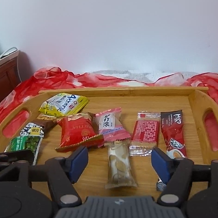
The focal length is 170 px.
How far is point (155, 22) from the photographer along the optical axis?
18.43 inches

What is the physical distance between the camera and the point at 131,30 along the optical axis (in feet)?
1.642

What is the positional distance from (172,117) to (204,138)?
5.9 cm

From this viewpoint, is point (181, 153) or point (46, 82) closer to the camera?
point (181, 153)

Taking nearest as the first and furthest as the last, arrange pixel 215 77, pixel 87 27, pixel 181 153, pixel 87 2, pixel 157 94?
pixel 181 153
pixel 157 94
pixel 215 77
pixel 87 2
pixel 87 27

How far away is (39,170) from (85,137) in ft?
0.449

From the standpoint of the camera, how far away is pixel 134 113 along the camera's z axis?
29.6cm

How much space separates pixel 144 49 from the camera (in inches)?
20.69

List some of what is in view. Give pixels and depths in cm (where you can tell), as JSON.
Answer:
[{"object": "wooden tray", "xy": [196, 99], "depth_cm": 27.9}, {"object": "pink pack", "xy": [109, 127], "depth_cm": 23.9}, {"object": "red wafer", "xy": [145, 132], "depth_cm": 24.0}, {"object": "clear nougat bar", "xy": [120, 165]}, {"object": "coffee stick", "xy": [173, 132], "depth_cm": 21.1}, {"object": "green wasabi pea pack", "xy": [24, 145]}]

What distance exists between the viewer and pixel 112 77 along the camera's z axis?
18.69 inches

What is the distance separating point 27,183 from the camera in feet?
0.216

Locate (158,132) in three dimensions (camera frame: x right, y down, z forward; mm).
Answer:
(73, 34, 244)

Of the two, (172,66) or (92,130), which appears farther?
(172,66)

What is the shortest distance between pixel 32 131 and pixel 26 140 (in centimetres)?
3.7

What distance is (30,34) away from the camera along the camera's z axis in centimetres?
58.3

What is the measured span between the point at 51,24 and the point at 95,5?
7.02 inches

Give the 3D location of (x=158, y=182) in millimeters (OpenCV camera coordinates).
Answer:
(52, 78, 166)

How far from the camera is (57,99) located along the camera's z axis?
1.144 ft
